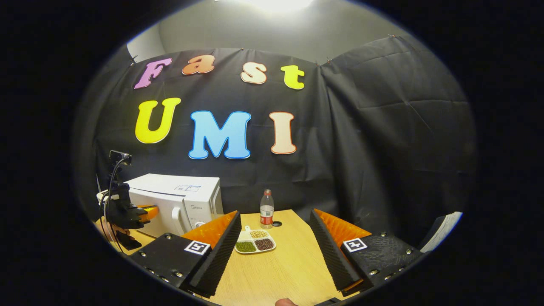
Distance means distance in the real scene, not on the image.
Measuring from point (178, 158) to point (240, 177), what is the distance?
37.7cm

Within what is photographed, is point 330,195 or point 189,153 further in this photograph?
point 330,195

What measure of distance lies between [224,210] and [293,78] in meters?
1.10

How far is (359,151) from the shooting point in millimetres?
703

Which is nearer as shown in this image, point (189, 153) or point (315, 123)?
point (189, 153)

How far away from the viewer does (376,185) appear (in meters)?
0.59

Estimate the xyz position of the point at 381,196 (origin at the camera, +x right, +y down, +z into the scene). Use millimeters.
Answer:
(602, 263, 555)

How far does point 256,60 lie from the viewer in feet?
2.55

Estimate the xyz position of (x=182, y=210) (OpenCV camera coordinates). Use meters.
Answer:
(-0.273, 0.184, 0.309)

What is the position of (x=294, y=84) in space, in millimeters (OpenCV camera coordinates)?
(152, -578, 852)

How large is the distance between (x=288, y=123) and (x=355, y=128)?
430 millimetres

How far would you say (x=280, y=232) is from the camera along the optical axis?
0.50 m

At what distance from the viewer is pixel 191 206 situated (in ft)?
1.04

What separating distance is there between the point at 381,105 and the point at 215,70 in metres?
1.05

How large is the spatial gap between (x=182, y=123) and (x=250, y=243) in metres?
0.75

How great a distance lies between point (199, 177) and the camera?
1.965ft

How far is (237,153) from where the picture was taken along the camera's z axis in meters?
0.73

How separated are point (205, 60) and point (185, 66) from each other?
152 mm

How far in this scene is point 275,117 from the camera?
79.9 centimetres

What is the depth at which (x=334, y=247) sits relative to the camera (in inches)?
2.64

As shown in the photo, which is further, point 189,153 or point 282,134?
point 282,134
